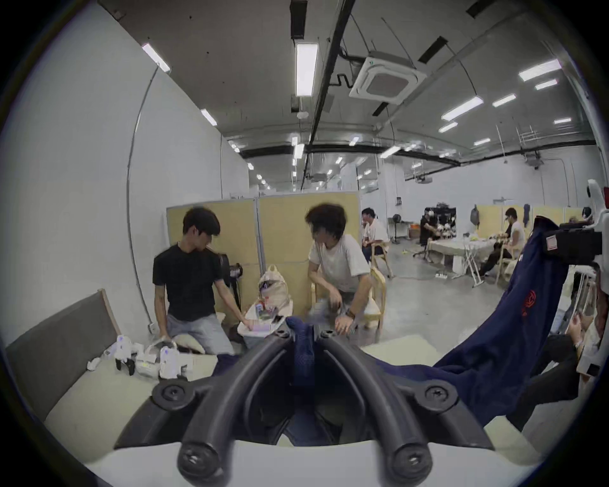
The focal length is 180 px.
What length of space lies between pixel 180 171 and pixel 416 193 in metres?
8.120

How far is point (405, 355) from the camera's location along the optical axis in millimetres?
696

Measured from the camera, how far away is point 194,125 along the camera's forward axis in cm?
200.7

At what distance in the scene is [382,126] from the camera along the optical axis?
5196 millimetres

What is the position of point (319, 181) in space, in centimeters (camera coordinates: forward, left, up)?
(662.7, -57.3, 240.7)

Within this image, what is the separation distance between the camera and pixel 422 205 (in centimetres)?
664.6

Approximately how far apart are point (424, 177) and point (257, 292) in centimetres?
822.6

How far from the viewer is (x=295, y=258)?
1.779 meters

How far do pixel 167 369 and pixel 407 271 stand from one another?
3869 mm

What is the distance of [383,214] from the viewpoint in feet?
22.428

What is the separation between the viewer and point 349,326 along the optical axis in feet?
3.338

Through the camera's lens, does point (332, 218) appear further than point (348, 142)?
No

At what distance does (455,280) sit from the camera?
2402mm

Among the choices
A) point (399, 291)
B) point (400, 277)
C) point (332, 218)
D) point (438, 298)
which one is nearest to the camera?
point (332, 218)

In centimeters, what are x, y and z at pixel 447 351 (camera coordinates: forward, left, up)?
(106.5, -125.3, -93.9)

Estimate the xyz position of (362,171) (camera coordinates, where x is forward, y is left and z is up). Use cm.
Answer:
(670.1, -235.6, 294.8)

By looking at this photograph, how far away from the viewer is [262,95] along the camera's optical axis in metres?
4.270

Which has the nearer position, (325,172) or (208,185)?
(208,185)

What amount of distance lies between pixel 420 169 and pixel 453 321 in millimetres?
7525

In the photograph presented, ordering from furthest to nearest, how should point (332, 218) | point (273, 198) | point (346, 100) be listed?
1. point (346, 100)
2. point (273, 198)
3. point (332, 218)

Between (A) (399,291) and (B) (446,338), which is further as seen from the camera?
(A) (399,291)

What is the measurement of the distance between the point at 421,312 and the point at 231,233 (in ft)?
7.629

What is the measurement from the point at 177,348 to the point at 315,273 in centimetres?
108.4
